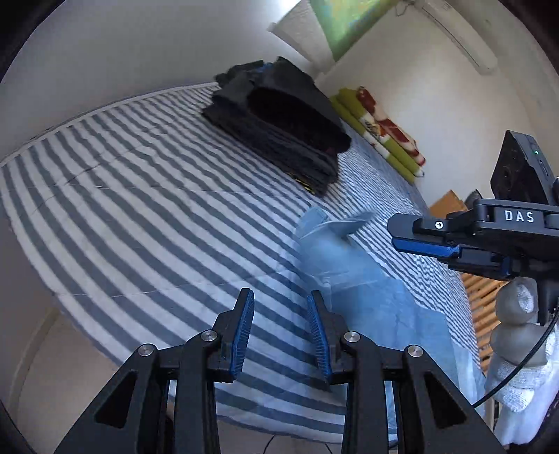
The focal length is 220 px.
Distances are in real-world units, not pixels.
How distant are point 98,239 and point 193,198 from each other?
0.358 ft

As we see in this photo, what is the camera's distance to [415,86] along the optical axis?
1.286 metres

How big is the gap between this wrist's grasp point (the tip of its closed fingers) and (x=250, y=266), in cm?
8.1

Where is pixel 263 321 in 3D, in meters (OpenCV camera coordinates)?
(-0.015, 0.074, 0.181)

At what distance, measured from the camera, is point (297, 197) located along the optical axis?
0.325 metres

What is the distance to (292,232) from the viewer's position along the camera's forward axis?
0.271 m

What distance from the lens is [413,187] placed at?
150.5 centimetres

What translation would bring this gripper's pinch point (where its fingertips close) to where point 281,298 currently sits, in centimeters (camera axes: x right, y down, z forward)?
(0.2, 2.4, 7.4)

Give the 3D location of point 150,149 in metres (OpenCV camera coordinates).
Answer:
(-0.159, -0.109, 0.213)

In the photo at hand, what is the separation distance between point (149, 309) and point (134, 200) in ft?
0.347

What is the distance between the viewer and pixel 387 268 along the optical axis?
15.47 inches

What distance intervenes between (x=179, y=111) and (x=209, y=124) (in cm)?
6.3

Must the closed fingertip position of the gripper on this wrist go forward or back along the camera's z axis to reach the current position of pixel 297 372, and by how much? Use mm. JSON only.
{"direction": "forward", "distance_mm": 35}

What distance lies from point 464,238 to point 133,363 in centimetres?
16.4

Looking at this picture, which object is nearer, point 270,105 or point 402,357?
point 402,357

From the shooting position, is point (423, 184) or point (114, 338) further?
point (423, 184)

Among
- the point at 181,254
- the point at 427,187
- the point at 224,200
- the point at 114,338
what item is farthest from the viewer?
the point at 427,187

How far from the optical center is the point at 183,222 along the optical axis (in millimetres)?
190

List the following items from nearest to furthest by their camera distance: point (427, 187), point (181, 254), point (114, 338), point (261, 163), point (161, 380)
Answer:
point (161, 380)
point (114, 338)
point (181, 254)
point (261, 163)
point (427, 187)

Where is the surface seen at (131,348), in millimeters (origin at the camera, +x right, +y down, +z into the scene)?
(-102, 75, 106)

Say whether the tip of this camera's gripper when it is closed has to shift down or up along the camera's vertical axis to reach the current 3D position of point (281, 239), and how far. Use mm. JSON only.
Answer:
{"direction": "up", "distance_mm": 34}

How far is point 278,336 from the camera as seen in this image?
0.179m

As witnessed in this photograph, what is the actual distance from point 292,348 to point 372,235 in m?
0.331

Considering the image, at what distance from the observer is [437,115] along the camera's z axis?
133.9 cm

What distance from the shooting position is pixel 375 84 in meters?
1.425

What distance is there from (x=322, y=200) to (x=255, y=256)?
0.200 m

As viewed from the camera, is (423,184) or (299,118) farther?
(423,184)
